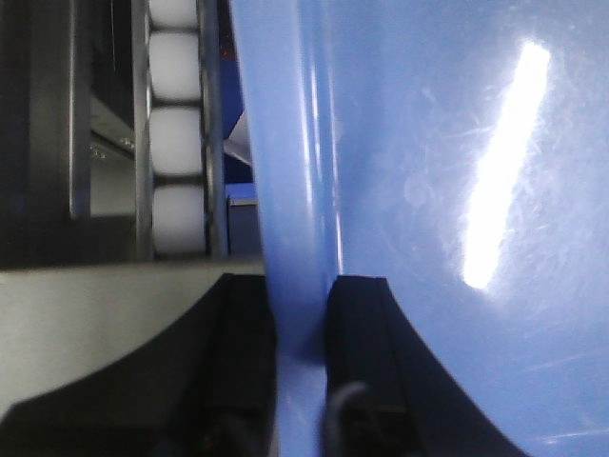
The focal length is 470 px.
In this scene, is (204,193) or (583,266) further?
(204,193)

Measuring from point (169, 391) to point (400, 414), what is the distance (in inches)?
1.29

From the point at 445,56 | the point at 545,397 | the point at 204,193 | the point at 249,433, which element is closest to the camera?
the point at 249,433

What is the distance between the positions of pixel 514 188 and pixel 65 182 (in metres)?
0.203

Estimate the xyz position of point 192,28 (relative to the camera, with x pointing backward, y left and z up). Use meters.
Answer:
(-0.225, 0.048, 0.086)

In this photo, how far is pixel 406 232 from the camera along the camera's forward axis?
0.158 metres

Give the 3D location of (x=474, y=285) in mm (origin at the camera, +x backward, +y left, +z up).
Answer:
(-163, -63, -27)

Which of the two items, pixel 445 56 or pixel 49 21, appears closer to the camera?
pixel 445 56

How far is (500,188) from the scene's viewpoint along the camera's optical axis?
0.153 metres

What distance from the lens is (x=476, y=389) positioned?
0.536 ft

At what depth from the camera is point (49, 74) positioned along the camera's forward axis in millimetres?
232

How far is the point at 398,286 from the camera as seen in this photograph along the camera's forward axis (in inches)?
6.25

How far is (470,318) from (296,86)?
0.365ft

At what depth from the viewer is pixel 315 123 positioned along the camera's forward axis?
0.357 ft

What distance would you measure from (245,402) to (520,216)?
4.75 inches

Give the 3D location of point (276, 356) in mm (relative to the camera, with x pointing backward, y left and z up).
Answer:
(-97, 3, -31)

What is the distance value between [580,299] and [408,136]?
0.088 m

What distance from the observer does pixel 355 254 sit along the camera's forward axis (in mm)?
156

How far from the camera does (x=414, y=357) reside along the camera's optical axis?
8.1 cm

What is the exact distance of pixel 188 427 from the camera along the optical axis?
67mm

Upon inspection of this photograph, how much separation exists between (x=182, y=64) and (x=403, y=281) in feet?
0.474

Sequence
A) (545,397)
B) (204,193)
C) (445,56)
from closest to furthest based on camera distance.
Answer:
(445,56) < (545,397) < (204,193)
